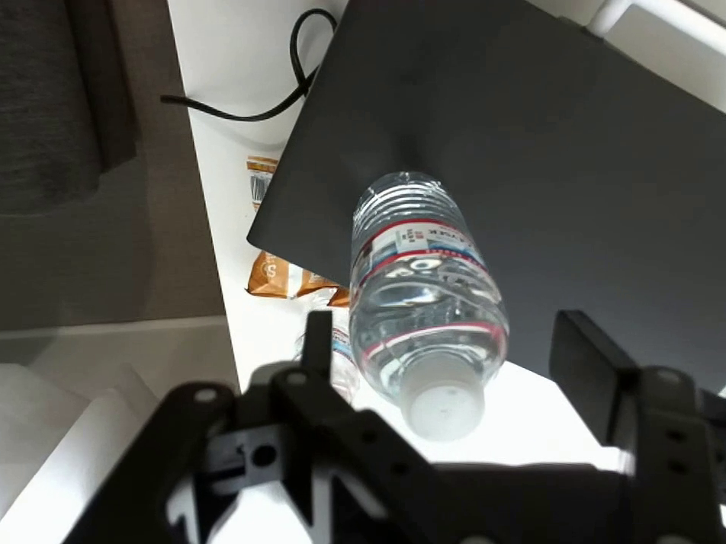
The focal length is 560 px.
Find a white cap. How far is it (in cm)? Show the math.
Location: (442, 393)
Edge pixels: (441, 352), (441, 441)
Apparent size = 441 - 352 = 89 px
Real size ~ 3.1 cm
Depth = focal length * real size / apparent size = 560 * 3.1 / 89 = 19.5 cm
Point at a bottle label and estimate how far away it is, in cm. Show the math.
Location: (425, 241)
Edge pixels: (357, 257), (477, 251)
Apparent size = sqrt((477 - 357)**2 + (257 - 251)**2) = 120 px
Real size ~ 5.4 cm
Depth = focal length * real size / apparent size = 560 * 5.4 / 120 = 25.2 cm
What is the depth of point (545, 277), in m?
0.373
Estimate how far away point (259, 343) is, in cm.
64.0
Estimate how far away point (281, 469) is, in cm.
11.8
